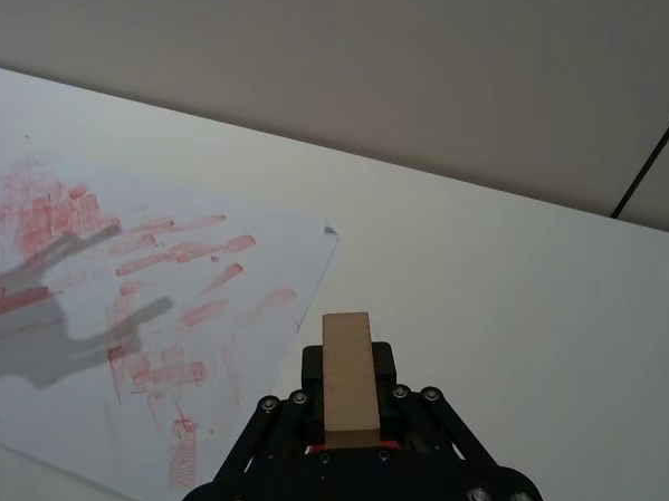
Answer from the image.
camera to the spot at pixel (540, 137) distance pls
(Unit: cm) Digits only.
33.9
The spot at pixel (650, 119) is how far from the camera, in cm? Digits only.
30.4
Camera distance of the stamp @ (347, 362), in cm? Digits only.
14.9
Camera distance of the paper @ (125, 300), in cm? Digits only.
29.0
